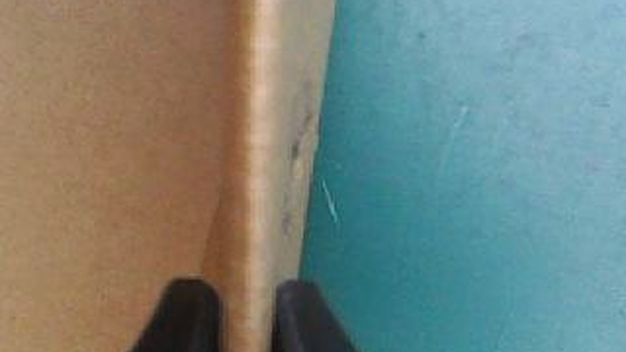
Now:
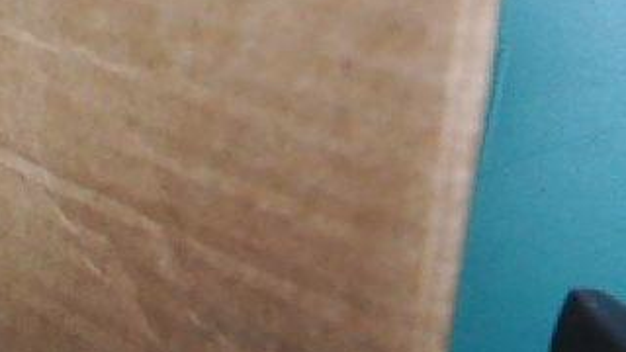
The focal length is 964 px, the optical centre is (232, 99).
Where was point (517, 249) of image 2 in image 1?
out of view
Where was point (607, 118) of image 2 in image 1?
out of view
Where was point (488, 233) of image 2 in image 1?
out of view
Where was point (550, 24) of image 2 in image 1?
out of view
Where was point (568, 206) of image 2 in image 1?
out of view
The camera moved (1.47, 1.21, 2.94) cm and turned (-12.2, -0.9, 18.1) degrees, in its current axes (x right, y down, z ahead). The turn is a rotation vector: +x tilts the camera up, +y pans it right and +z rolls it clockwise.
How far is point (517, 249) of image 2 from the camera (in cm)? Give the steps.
Match in image 1: out of view, so can't triangulate
Estimated depth ~ 19.9 cm
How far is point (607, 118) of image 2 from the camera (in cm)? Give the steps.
Match in image 1: out of view, so can't triangulate
Estimated depth ~ 19.0 cm
